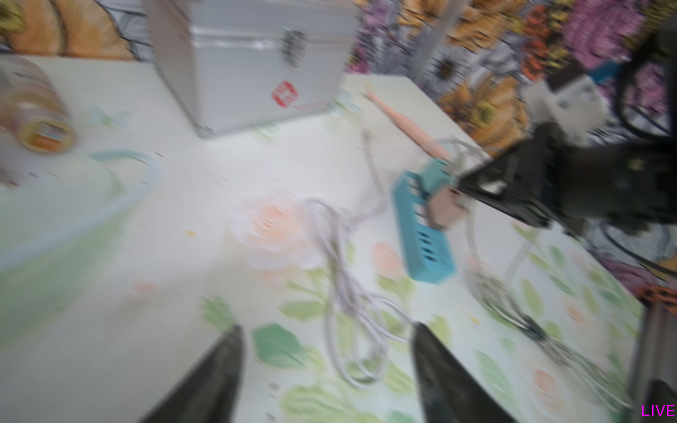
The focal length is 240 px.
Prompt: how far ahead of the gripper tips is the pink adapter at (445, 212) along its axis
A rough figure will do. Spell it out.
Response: Twenty-one centimetres.

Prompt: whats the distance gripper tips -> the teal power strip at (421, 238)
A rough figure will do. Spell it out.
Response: Twenty-four centimetres.

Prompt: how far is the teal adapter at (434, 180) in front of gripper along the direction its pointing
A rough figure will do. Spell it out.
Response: Twenty-five centimetres.

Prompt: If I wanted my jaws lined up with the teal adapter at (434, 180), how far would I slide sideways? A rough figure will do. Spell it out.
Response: Right: fourteen centimetres.

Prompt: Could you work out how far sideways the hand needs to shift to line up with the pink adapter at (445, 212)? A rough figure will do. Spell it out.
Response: Right: fifteen centimetres.

